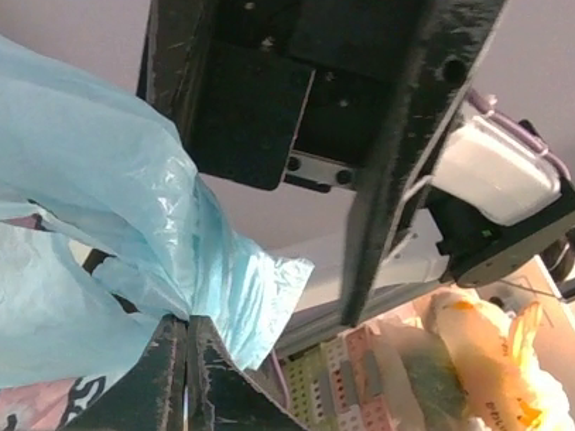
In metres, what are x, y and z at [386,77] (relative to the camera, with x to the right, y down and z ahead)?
(0.032, -0.046, 0.213)

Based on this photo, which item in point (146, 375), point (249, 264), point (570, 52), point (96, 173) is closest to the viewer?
point (146, 375)

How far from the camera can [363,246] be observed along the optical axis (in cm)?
17.9

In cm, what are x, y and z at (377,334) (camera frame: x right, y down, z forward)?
(12.6, 17.3, 90.0)

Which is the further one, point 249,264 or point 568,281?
point 568,281

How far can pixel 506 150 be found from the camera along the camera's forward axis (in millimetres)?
441

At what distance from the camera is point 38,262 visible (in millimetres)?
159

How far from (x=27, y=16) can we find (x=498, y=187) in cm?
59.6

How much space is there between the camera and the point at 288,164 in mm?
233

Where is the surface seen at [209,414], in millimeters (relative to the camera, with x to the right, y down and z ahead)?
(-11, 28, 82)

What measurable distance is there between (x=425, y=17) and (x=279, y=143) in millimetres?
64

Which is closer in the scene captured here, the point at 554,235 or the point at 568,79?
the point at 554,235

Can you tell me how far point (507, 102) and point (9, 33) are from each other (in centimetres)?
63.6

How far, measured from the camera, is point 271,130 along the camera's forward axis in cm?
22.4

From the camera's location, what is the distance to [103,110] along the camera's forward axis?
0.532ft

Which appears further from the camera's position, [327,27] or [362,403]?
[362,403]

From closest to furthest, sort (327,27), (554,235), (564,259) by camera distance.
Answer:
(327,27), (554,235), (564,259)

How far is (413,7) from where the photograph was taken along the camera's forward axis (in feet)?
0.677

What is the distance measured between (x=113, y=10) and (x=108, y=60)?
0.061 metres

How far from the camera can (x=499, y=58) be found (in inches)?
30.79

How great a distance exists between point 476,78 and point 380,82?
2.036 feet

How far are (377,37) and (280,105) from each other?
0.127 feet

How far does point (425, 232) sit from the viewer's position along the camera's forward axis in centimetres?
54.8
